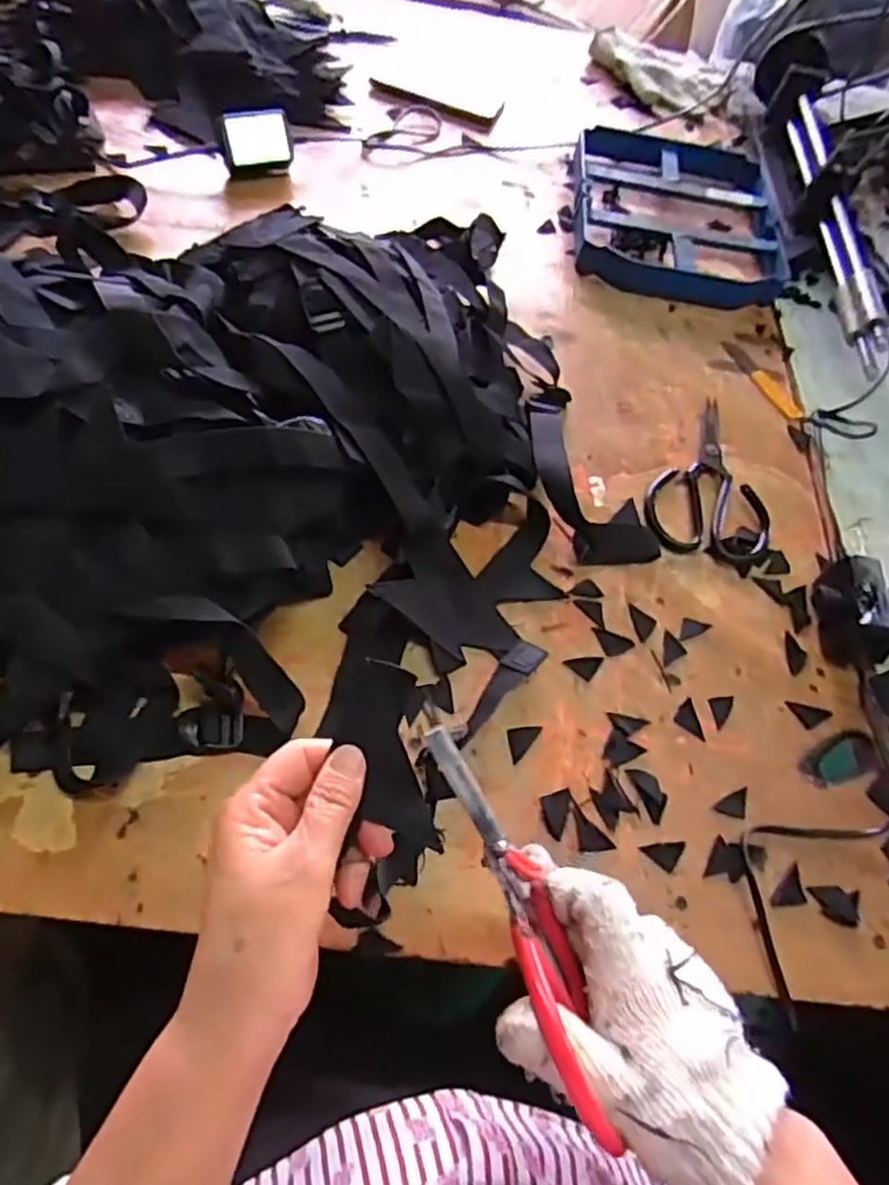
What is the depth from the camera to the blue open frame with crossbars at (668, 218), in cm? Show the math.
Edges: (572, 227), (783, 227)
Real size across the line of sight ≈ 22.7 cm
Size in the image = 783 - 572 = 211 px
Focal length ≈ 720 px
Distance from the camera = focal length × real size / size in the image = 720 × 22.7 / 211 = 77.5 cm
